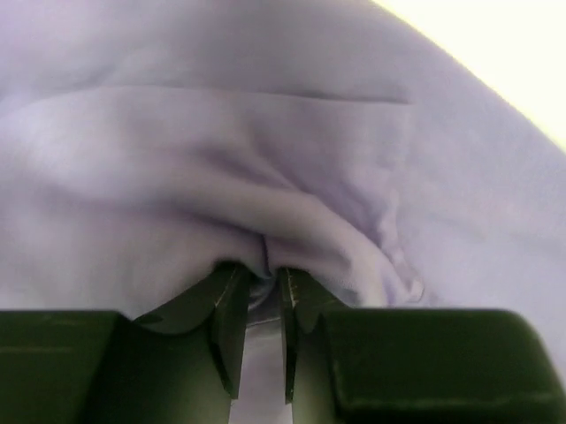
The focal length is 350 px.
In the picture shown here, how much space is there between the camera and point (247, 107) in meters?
0.118

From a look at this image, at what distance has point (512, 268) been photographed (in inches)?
6.04

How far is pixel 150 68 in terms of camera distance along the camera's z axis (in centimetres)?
11.2

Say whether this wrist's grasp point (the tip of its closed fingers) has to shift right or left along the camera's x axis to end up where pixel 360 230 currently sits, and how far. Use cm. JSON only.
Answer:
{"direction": "right", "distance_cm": 3.8}

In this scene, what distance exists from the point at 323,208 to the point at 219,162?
0.041 meters

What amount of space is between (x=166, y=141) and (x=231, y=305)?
59 millimetres

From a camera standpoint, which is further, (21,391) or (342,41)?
(342,41)

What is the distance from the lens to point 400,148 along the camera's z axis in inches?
4.98

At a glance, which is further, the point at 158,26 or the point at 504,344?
the point at 158,26

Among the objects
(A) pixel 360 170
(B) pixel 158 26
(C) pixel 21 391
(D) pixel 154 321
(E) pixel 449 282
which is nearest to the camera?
(C) pixel 21 391

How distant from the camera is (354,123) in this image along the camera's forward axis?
0.121m

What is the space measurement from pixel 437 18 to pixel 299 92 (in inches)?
1.92

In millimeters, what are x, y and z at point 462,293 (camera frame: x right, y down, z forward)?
(84, 35, 155)

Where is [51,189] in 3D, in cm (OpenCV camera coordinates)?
(-8.0, -0.9, 12.2)

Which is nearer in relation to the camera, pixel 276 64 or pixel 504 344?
pixel 504 344

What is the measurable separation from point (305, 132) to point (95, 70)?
7.1 centimetres

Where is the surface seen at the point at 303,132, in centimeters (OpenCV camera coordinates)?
(1.0, -2.9, 12.1)

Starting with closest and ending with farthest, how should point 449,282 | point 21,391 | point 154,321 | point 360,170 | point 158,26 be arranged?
point 21,391 → point 154,321 → point 158,26 → point 360,170 → point 449,282

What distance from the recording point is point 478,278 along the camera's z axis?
0.504ft

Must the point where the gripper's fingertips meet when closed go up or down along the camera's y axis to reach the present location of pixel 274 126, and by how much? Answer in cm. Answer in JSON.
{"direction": "up", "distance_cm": 4.7}

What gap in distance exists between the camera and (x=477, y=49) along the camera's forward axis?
0.374ft

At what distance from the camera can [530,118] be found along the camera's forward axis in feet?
0.415

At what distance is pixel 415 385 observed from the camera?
3.0 centimetres

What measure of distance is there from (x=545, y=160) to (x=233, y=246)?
124 mm

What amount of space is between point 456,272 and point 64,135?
0.532ft

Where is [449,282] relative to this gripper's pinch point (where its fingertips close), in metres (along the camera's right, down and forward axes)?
(0.082, 0.013, 0.002)

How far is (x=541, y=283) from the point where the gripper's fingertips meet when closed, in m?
0.128
